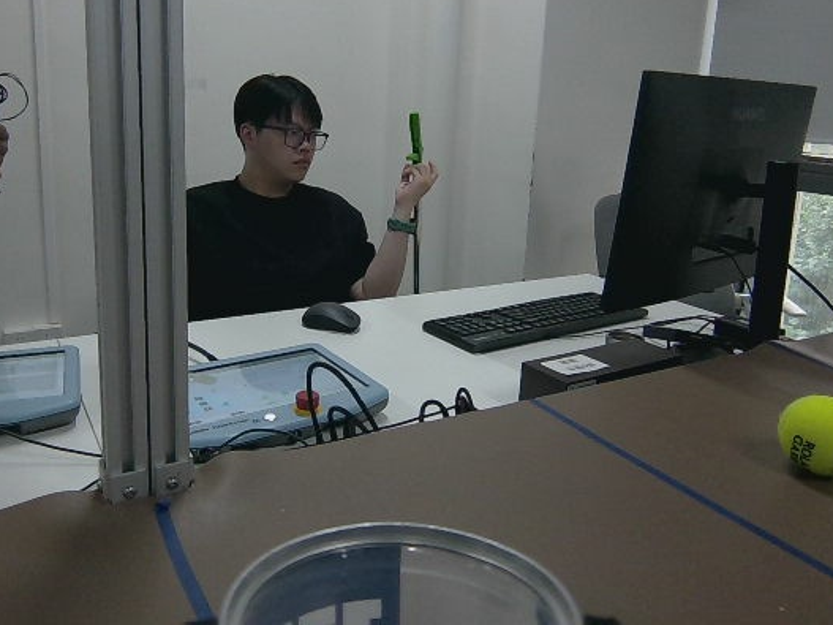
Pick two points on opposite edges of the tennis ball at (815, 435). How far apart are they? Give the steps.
Actual span ≈ 6.5 cm
Opposite edges: (815, 396), (815, 473)
Span in the image = 473 - 396 = 77 px
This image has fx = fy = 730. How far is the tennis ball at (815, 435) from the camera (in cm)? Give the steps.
Depth = focal length × actual span / span in the image = 730 × 6.5 / 77 = 61.6 cm
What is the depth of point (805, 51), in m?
2.360
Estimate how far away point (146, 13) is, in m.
0.499
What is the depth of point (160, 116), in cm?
51.4
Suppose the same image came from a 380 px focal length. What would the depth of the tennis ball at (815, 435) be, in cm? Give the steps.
Depth = focal length × actual span / span in the image = 380 × 6.5 / 77 = 32.1 cm
